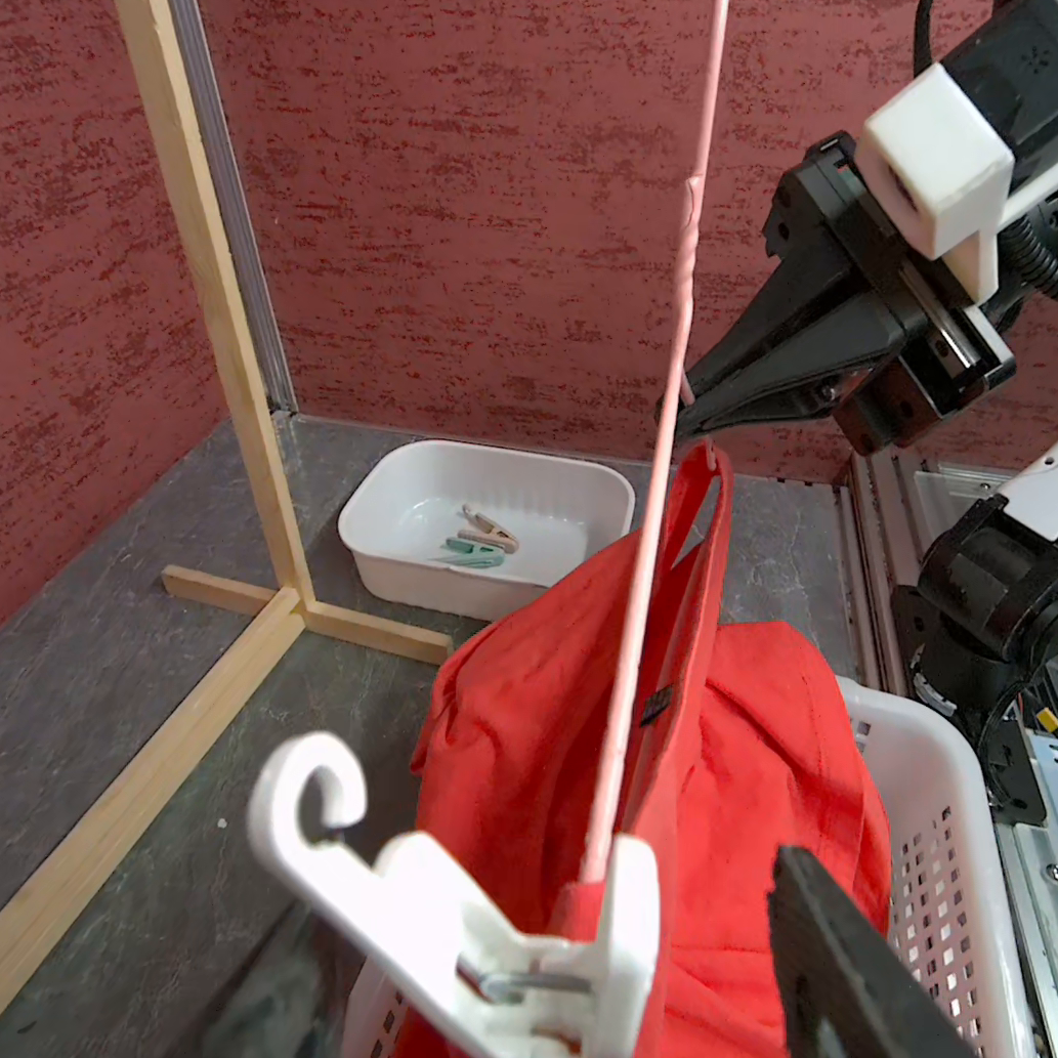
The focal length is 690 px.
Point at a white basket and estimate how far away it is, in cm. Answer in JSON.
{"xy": [953, 936], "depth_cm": 32.6}
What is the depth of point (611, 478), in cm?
64.6
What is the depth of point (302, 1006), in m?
0.072
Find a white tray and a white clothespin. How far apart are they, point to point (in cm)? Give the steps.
White tray: at (563, 505), depth ≈ 68.1 cm
White clothespin: at (536, 1000), depth ≈ 8.5 cm
Gap across the image ≈ 4.7 cm
Depth gap = 68.1 - 8.5 = 59.6 cm
Total distance = sqrt(gap across the image^2 + depth gap^2) = sqrt(4.7^2 + 59.6^2) = 59.8 cm
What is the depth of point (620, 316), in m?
0.766
